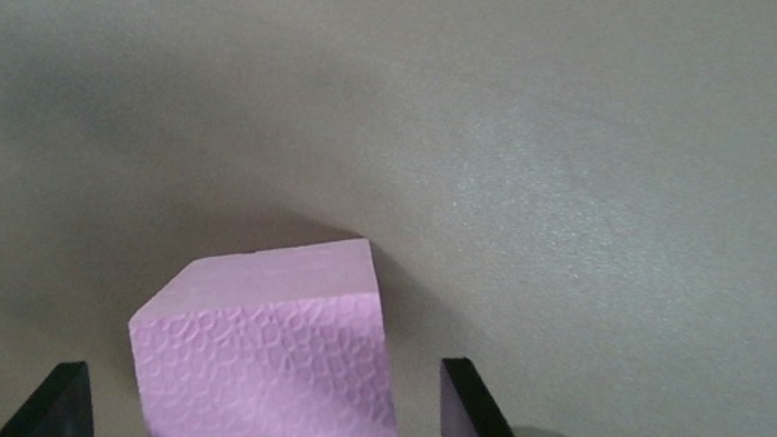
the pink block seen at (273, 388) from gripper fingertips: 33 millimetres
